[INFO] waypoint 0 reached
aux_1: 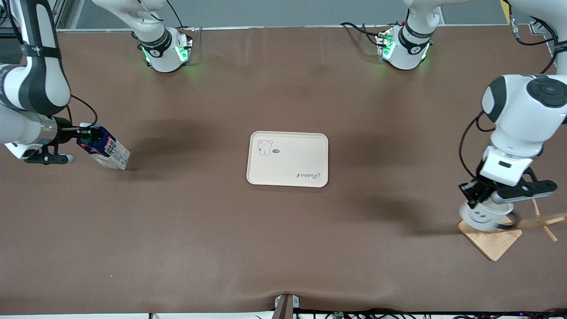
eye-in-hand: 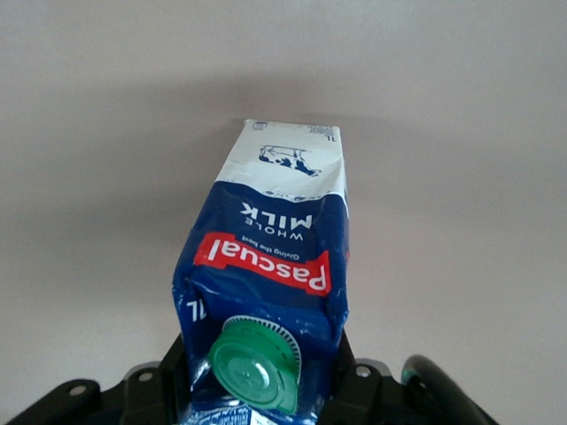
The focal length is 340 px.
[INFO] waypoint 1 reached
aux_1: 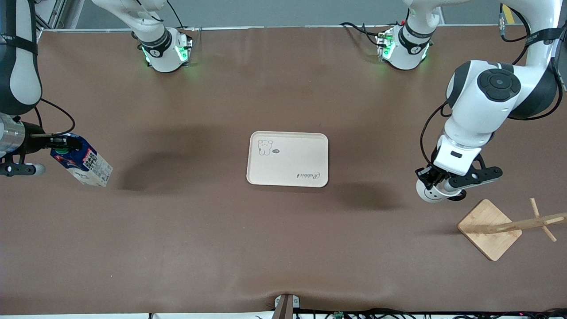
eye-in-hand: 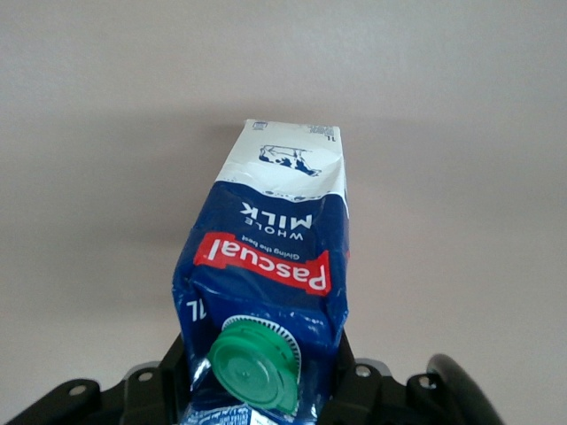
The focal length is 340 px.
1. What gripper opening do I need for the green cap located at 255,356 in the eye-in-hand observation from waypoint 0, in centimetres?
3.0 centimeters
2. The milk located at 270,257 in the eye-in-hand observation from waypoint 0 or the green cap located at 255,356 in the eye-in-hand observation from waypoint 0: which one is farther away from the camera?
The milk
